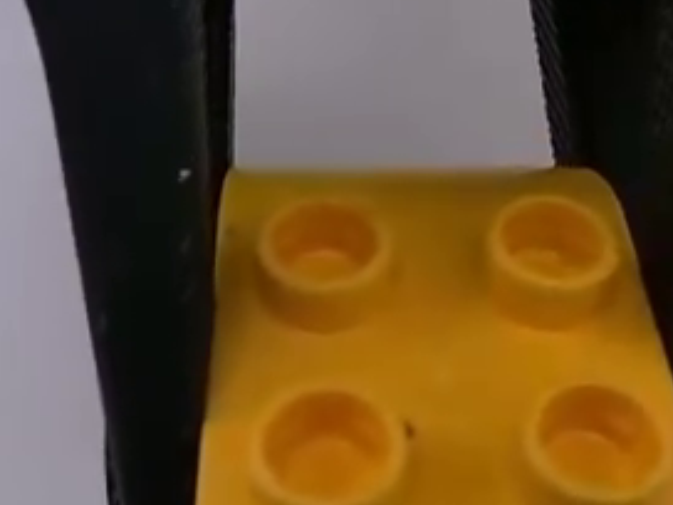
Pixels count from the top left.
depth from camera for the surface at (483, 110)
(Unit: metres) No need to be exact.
~0.18 m
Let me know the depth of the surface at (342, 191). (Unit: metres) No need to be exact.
~0.08 m
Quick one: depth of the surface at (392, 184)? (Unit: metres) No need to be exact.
~0.08 m
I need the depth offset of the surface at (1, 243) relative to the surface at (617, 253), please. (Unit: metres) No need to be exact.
~0.08 m
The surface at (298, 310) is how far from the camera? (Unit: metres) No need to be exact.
~0.08 m
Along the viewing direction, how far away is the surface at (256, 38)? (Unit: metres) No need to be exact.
~0.19 m
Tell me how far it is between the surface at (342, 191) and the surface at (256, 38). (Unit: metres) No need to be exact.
~0.12 m
